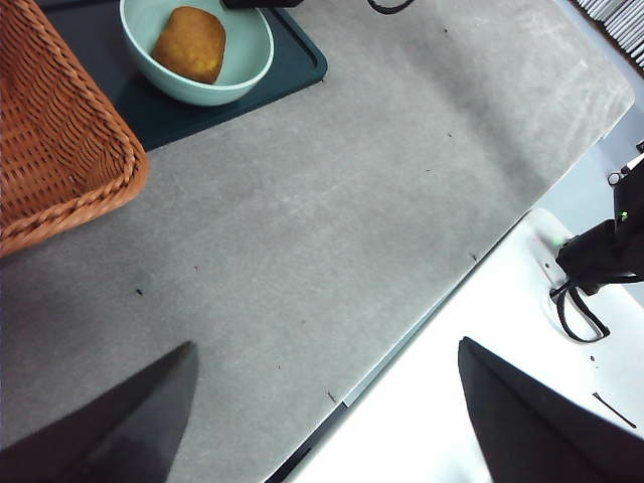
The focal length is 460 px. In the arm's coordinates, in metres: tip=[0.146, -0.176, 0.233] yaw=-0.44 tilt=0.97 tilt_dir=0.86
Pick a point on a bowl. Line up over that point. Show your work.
Bowl: at (250, 52)
Where the gripper would land: (208, 457)
Error right in the image: about -0.017 m, after correcting for the viewing angle (in raw pixels, the point is right of the landing spot)
Error up in the image: about 0.327 m
Image right, in the arm's axes = (cos(yaw), sin(yaw)) = (cos(-0.44), sin(-0.44)) = (0.905, -0.426)
Image up, in the arm's axes = (-sin(yaw), cos(yaw)) = (0.426, 0.905)
Move = error right * image right + error up * image up = -0.017 * (0.905, -0.426) + 0.327 * (0.426, 0.905) = (0.124, 0.303) m
Target = tip + move = (0.146, -0.176) + (0.124, 0.303) = (0.270, 0.127) m
Length of the move = sqrt(0.124^2 + 0.303^2) = 0.327 m
Lined up before the move (within 0.02 m)? 0.327 >= 0.02, so no
